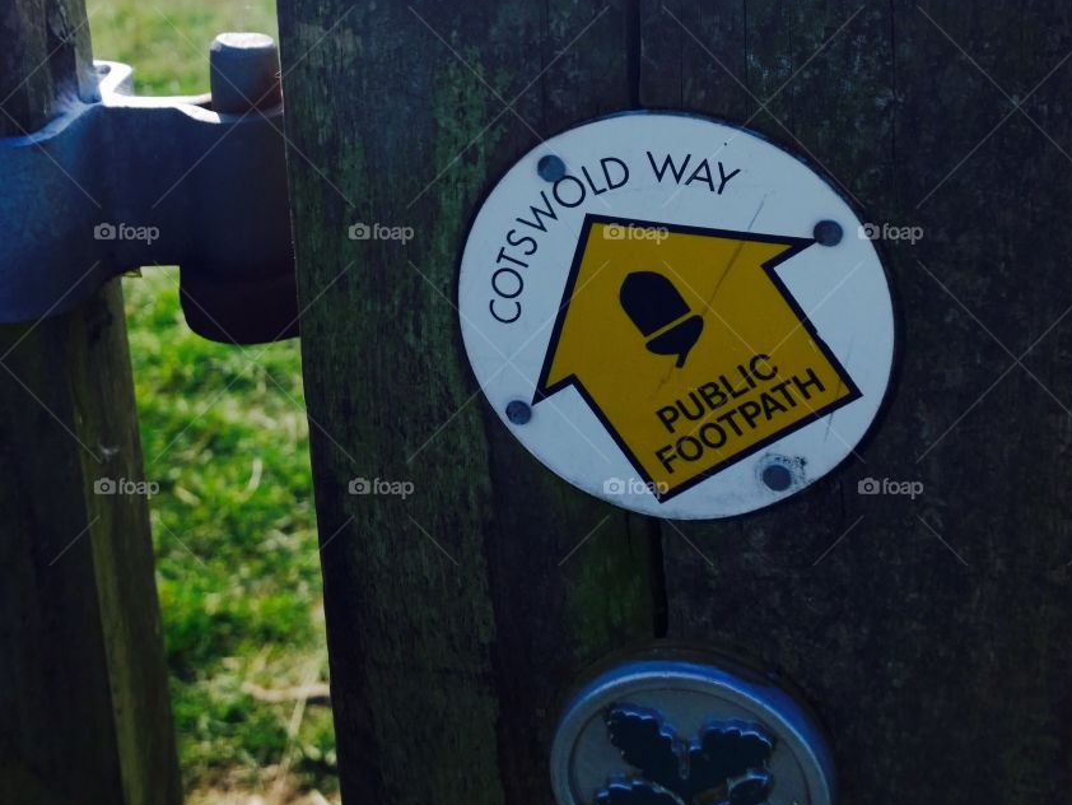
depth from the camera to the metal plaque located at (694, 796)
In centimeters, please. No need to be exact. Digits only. 31
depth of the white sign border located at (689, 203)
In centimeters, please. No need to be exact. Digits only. 30
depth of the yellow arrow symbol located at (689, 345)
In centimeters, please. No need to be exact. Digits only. 30
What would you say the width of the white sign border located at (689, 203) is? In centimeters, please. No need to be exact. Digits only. 8
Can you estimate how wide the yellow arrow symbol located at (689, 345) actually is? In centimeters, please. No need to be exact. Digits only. 5
